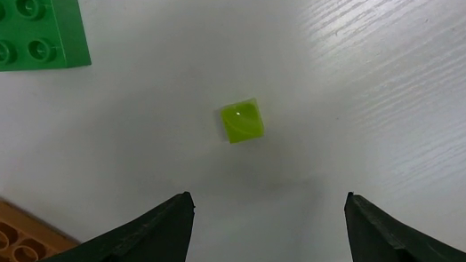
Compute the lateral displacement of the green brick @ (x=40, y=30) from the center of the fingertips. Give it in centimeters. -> left: 9.0 centimetres
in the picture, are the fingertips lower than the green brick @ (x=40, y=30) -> yes
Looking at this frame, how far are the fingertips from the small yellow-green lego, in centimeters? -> 4.0 centimetres
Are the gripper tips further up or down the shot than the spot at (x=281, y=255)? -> up
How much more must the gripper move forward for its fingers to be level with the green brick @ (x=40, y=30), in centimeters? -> 4.6 centimetres
